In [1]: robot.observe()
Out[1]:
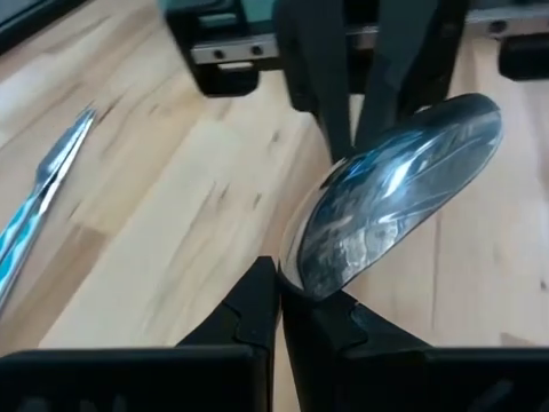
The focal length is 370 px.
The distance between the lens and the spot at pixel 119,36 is 411 millimetres.
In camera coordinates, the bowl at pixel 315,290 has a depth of 77 millimetres.
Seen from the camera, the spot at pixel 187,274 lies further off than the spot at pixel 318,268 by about 162 millimetres.
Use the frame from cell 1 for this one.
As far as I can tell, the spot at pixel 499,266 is 283 millimetres from the camera.
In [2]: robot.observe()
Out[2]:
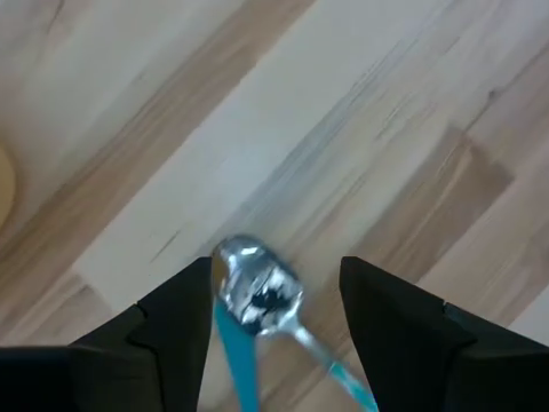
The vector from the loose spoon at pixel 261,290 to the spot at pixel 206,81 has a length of 110 millimetres.
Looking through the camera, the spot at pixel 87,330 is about 184 millimetres away.
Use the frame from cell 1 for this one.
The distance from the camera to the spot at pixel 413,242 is 285 millimetres.
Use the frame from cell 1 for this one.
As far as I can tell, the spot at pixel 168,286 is 234 millimetres from the camera.
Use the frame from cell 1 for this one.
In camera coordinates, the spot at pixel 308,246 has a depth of 80 millimetres.
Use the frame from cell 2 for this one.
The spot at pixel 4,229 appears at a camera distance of 187 millimetres.
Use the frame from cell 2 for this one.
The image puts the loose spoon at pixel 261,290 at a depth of 183 millimetres.
